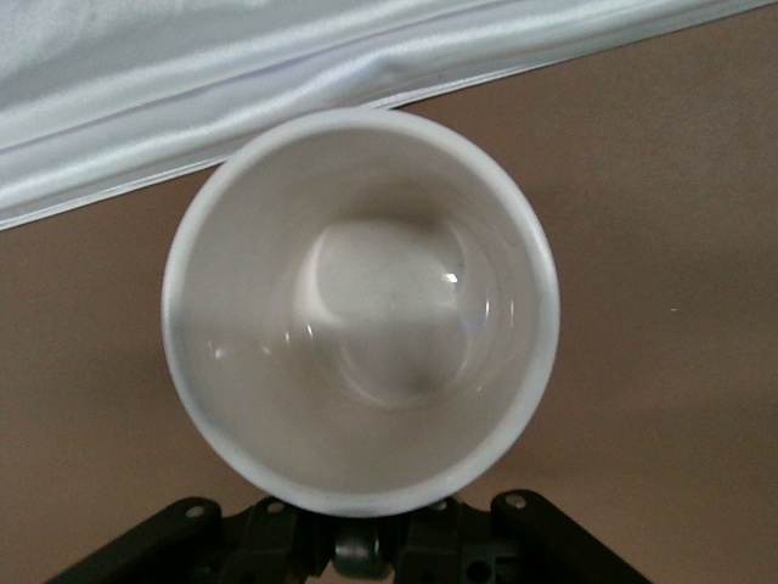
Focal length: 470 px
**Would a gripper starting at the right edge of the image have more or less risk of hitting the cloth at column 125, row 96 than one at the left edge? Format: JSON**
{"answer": "less"}

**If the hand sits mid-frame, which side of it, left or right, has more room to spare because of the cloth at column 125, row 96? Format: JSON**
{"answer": "right"}

